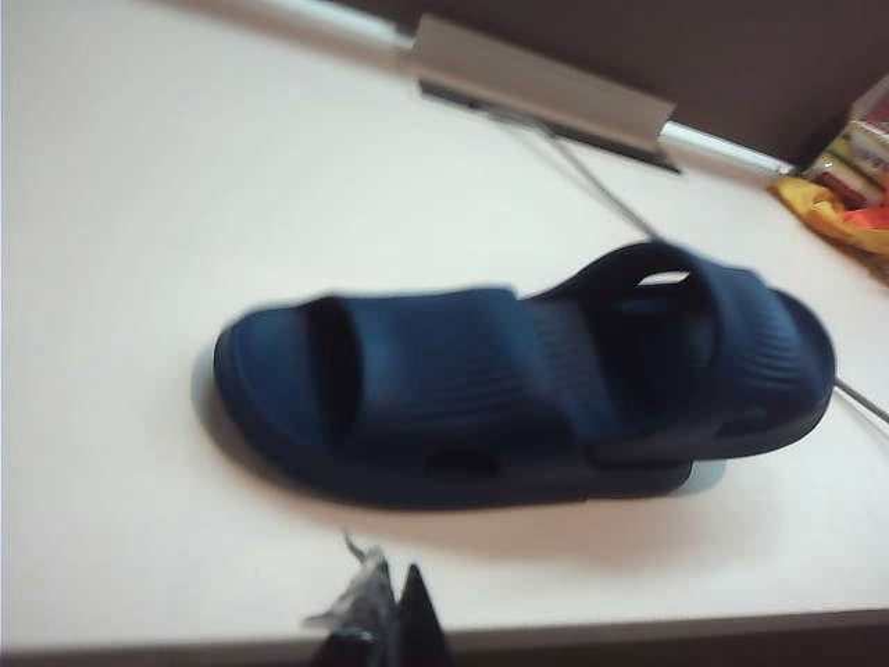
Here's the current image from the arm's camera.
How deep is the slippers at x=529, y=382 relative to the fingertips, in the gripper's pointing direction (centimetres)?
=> around 17.8 centimetres
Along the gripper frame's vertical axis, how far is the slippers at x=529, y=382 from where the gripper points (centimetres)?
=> 8.0 centimetres down
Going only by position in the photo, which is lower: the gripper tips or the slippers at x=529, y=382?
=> the gripper tips
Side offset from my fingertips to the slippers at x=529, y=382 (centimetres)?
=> 4.1 centimetres right
